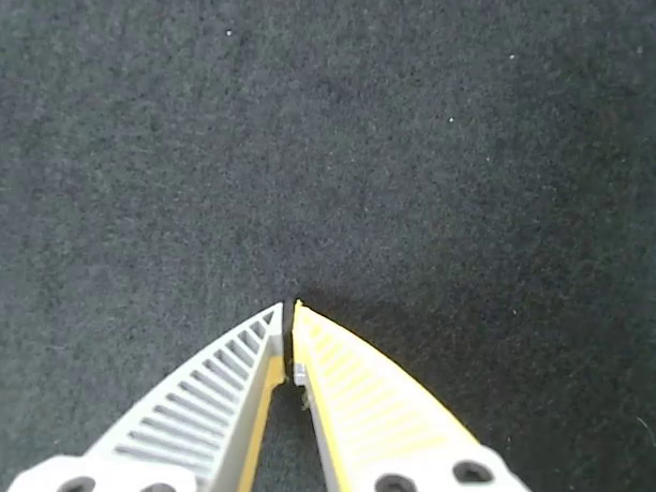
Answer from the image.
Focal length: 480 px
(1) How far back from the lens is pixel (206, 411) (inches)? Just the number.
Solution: 3.8
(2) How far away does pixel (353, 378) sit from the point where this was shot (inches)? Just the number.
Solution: 4.2
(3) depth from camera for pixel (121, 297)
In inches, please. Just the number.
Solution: 6.5
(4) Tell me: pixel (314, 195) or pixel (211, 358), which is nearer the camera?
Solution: pixel (211, 358)
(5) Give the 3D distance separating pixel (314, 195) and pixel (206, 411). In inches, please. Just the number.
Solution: 3.5
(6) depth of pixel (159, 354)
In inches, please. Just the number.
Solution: 6.4
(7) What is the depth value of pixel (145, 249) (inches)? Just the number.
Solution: 6.5
